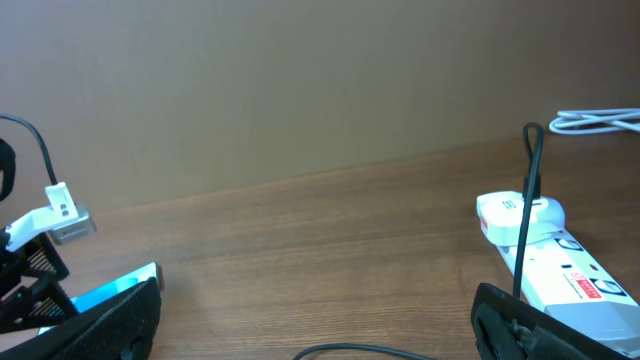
socket pixel: (555, 255)
